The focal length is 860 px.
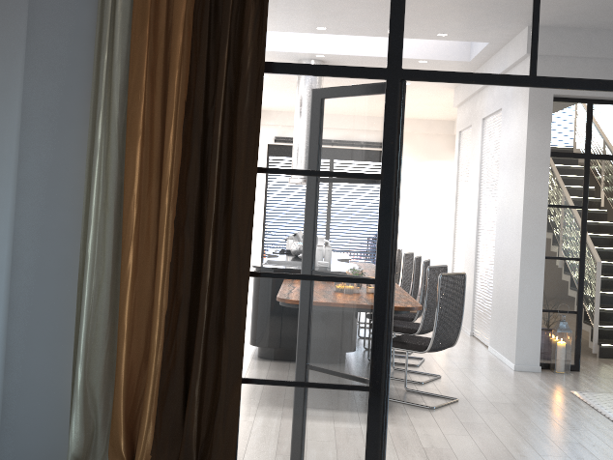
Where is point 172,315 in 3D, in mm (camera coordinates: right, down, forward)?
(-612, 390, 3924)

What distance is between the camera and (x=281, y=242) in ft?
13.9

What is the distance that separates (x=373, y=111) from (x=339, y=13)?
0.52m

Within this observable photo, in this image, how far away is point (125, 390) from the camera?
3888 millimetres

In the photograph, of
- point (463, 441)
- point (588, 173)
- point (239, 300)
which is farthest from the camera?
point (588, 173)

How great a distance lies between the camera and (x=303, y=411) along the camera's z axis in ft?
13.9

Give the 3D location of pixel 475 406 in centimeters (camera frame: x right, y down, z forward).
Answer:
(130, 135, 670)

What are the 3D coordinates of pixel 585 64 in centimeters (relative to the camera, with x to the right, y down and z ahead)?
(137, -81, 419)

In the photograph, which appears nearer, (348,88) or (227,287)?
(227,287)

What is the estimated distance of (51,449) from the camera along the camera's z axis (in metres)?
4.03

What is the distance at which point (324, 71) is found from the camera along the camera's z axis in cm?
419

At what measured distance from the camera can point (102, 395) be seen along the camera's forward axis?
13.0ft

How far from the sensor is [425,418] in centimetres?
618

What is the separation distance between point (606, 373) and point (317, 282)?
535cm

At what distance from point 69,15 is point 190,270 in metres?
1.34

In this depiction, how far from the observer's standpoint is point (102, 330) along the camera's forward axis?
3.94 meters

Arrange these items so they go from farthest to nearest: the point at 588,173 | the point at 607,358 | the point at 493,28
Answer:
the point at 607,358 → the point at 588,173 → the point at 493,28

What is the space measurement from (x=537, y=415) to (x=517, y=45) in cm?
334

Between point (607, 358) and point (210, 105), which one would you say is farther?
point (607, 358)

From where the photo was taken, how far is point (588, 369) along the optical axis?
28.7 feet

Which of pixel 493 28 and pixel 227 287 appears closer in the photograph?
pixel 227 287

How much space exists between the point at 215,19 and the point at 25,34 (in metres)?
0.91

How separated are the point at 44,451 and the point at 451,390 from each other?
4025 millimetres
